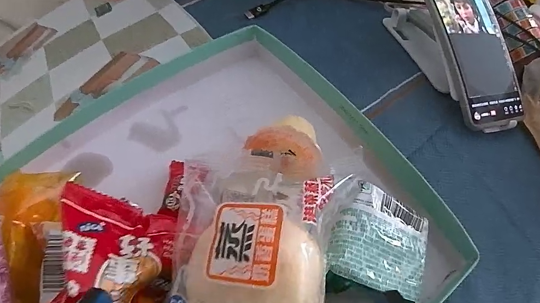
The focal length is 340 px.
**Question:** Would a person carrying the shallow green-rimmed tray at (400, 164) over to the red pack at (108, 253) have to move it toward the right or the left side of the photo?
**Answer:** left

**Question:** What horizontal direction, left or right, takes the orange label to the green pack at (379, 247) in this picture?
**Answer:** right

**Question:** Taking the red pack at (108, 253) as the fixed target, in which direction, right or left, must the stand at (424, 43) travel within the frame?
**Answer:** left

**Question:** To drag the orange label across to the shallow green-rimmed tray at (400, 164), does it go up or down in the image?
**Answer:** up

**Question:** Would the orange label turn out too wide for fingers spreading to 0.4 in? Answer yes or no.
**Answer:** yes

